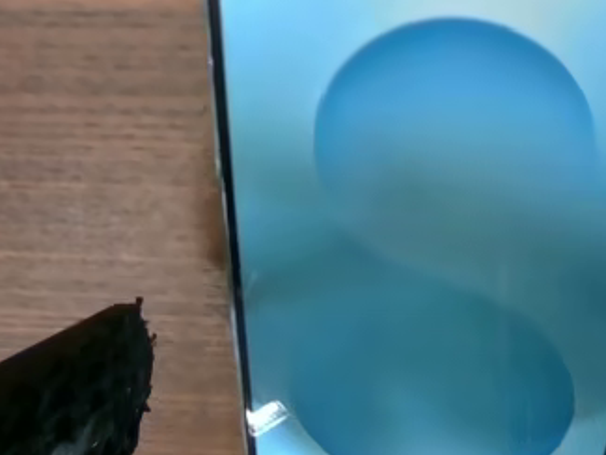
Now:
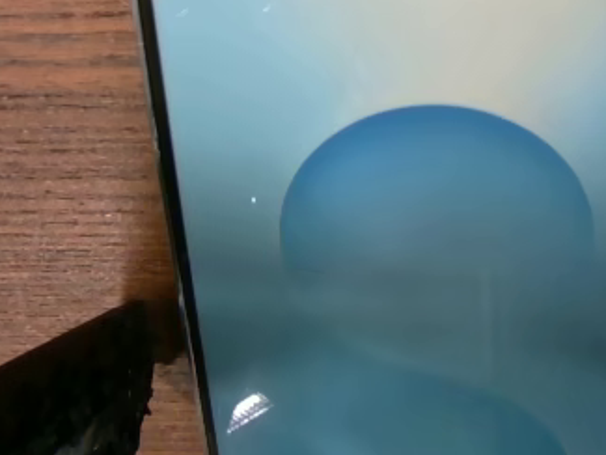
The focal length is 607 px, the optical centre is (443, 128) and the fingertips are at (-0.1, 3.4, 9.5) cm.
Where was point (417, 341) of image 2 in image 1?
[431, 252]
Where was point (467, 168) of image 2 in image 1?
[480, 83]
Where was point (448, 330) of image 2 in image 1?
[459, 242]
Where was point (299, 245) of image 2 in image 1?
[330, 151]
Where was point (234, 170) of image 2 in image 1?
[276, 76]
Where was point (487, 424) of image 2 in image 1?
[495, 334]
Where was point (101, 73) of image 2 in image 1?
out of view
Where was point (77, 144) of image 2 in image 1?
[138, 61]
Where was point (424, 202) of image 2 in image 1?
[441, 114]
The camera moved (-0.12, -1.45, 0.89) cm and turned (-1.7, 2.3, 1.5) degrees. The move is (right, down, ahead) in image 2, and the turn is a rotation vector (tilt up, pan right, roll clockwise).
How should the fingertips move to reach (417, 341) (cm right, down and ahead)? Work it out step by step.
Match in image 1: (431, 252)
Lens distortion: small
With the camera's turn undone = (431, 252) rotated by (1.7, -2.3, -1.5) degrees = (410, 234)
Shift in y = 234 - 341 = -107 px
Pixels from centre = 234 - 128 = 106 px
Depth = (focal length · move down - pixels from centre · move ahead) / shift = (607 · (-1.45) - 106 · 0.89) / (-107) = (-880.15 - 94.34) / (-107) = -974.49 / (-107) = 9.1 cm
Right of the camera = (x - centre x) · depth / focal length = (417 - 443) · 9.1 / 607 = -0.4 cm
Down from the camera = (y - centre y) · depth / focal length = (341 - 128) · 9.1 / 607 = 3.2 cm
Offset = (right, down, depth) - fingertips = (-0.4, 3.2, 9.1) - (-0.1, 3.4, 9.5) = (-0.3, -0.2, -0.4) cm
Between the fingers? yes
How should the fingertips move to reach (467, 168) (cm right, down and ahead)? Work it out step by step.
Match in image 1: (480, 83)
Lens distortion: small
With the camera's turn undone = (480, 83) rotated by (1.7, -2.3, -1.5) degrees = (454, 64)
Shift in y = 64 - 168 = -104 px
Pixels from centre = 64 - 128 = -64 px
Depth = (focal length · move down - pixels from centre · move ahead) / shift = (607 · (-1.45) - (-64) · 0.89) / (-104) = (-880.15 - (-56.96)) / (-104) = -823.19 / (-104) = 7.9 cm
Right of the camera = (x - centre x) · depth / focal length = (467 - 443) · 7.9 / 607 = 0.3 cm
Down from the camera = (y - centre y) · depth / focal length = (168 - 128) · 7.9 / 607 = 0.5 cm
Offset = (right, down, depth) - fingertips = (0.3, 0.5, 7.9) - (-0.1, 3.4, 9.5) = (0.4, -2.9, -1.6) cm
Between the fingers? no
